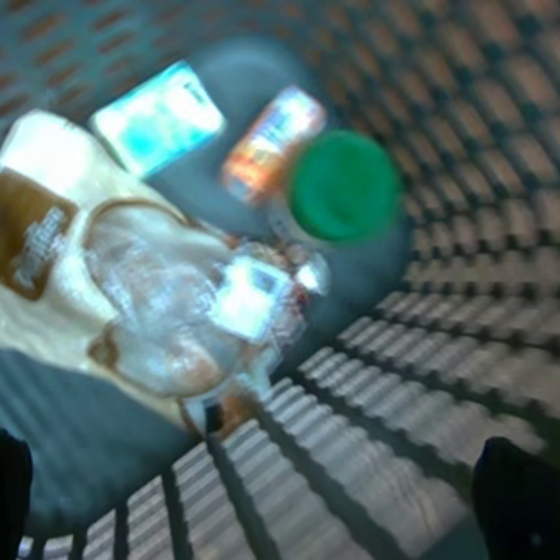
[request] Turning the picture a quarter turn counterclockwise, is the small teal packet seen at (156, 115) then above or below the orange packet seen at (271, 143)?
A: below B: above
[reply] A
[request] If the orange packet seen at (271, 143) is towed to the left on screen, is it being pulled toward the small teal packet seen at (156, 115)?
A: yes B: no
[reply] A
